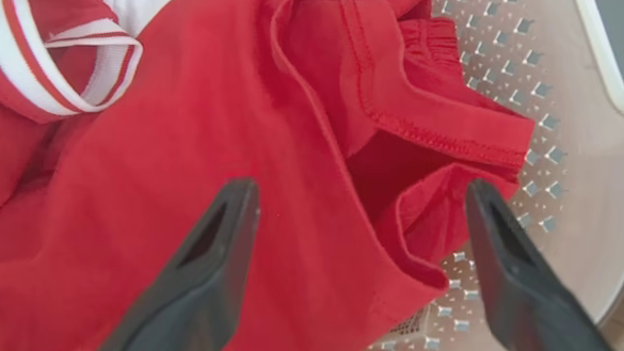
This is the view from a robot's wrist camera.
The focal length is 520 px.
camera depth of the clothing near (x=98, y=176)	0.195 m
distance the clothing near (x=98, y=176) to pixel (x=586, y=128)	0.176 m
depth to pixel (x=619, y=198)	0.163 m
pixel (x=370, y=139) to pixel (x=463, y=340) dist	0.076 m
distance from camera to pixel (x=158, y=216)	0.192 m
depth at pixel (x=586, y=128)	0.173 m
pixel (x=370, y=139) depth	0.166 m
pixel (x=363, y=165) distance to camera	0.172 m
